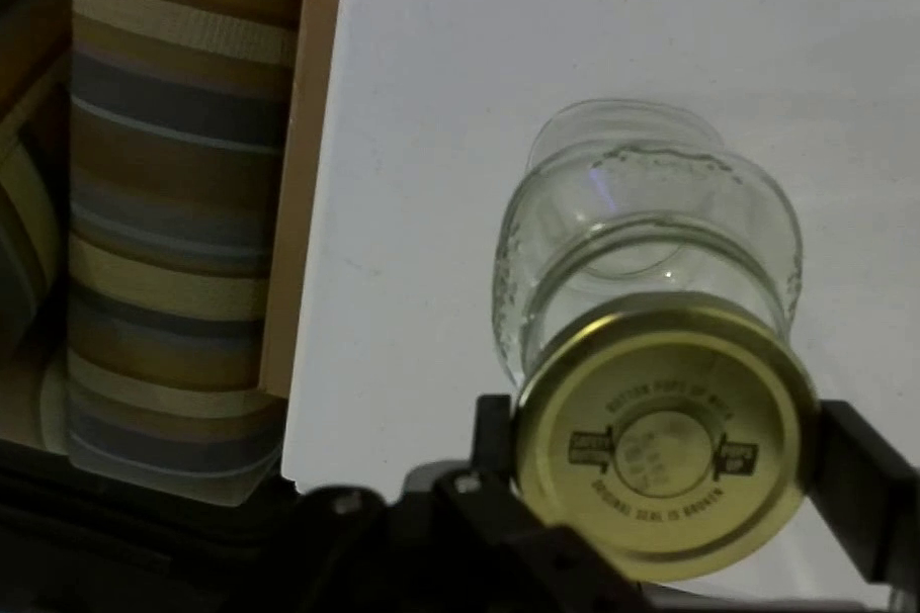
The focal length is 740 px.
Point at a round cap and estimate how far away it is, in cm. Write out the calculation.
Pixel: (665, 419)
Opposite edges: (547, 352), (793, 513)
Span in pixels = sqrt((793 - 547)^2 + (513 - 352)^2) = 294 px
Actual span: about 6.3 cm
Distance = focal length * actual span / span in pixels = 740 * 6.3 / 294 = 15.9 cm
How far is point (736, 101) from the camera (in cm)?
30.3
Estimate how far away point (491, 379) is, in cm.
36.1
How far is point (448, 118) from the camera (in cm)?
31.3
